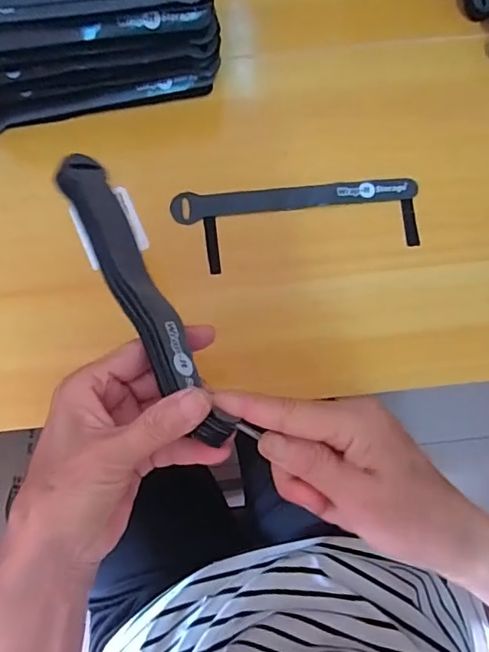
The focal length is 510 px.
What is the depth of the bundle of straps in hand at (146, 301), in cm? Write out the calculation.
Opposite edges: (67, 155), (218, 448)
Physical size ≈ 18.1 cm
Size in the image = √((218 - 67)² + (448 - 155)²) = 330 px
Depth = focal length × physical size / size in the image = 510 × 18.1 / 330 = 28.0 cm
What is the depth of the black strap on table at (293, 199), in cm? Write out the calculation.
Opposite edges: (169, 209), (416, 193)
Physical size ≈ 20.3 cm
Size in the image = √((416 - 169)² + (209 - 193)²) = 248 px
Depth = focal length × physical size / size in the image = 510 × 20.3 / 248 = 41.7 cm
